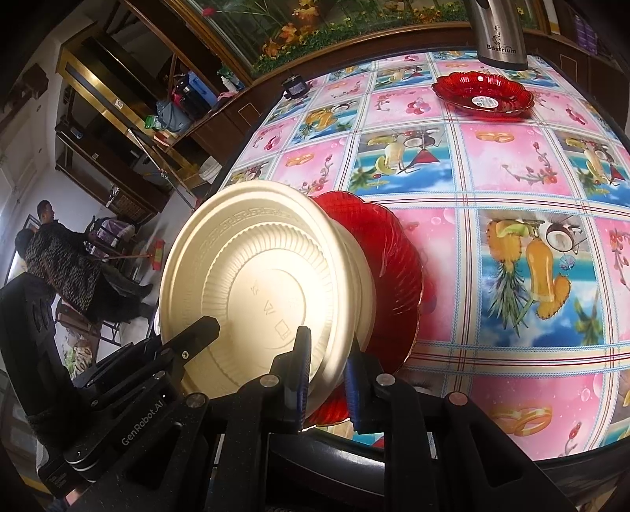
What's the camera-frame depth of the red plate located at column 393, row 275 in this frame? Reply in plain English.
The depth at the red plate located at column 393, row 275 is 15.1 cm.
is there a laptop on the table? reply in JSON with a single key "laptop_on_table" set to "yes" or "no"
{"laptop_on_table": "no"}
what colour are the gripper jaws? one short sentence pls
The gripper jaws are black.
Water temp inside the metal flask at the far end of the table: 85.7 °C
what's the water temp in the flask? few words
85.7 °C
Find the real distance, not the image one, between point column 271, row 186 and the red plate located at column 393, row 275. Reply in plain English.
The estimated distance from the red plate located at column 393, row 275 to point column 271, row 186 is 9.2 cm.
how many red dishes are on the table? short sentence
There are two red dishes on the table.
